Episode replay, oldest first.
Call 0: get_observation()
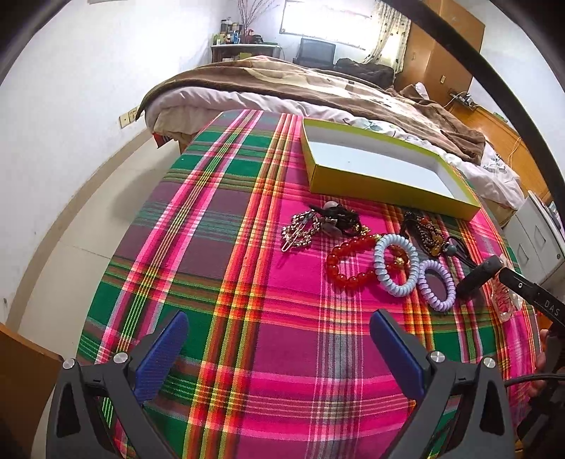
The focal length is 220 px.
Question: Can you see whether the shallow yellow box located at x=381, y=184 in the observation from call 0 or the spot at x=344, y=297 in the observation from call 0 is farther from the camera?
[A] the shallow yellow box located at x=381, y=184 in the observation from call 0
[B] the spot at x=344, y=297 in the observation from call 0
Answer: A

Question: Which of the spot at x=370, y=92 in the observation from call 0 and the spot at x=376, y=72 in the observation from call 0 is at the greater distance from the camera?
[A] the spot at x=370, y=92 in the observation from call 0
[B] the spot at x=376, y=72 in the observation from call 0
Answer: B

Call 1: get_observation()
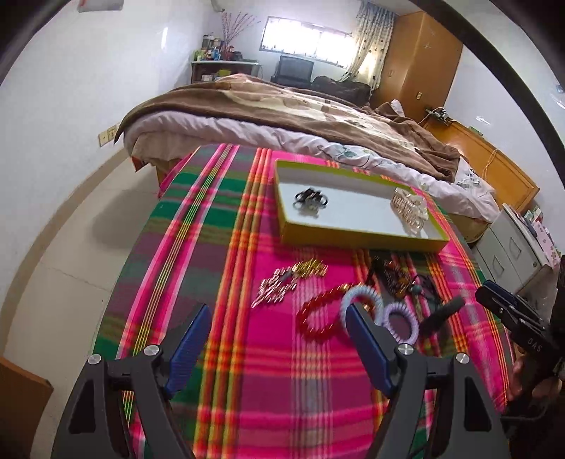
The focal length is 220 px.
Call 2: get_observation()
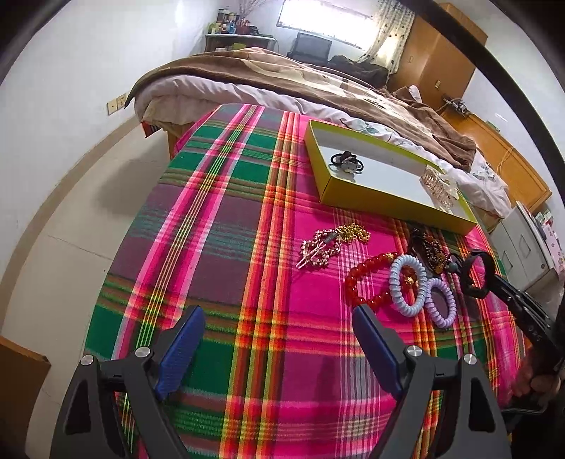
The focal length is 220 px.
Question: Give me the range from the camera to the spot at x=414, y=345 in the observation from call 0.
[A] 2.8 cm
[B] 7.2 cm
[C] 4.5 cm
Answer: B

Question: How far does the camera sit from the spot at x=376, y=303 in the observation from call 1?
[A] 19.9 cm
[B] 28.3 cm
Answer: A

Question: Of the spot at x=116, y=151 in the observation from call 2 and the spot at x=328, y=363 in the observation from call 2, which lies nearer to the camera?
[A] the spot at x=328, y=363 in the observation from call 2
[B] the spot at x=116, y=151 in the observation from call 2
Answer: A

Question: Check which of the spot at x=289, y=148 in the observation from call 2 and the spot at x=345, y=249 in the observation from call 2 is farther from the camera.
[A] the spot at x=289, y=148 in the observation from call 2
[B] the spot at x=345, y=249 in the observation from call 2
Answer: A

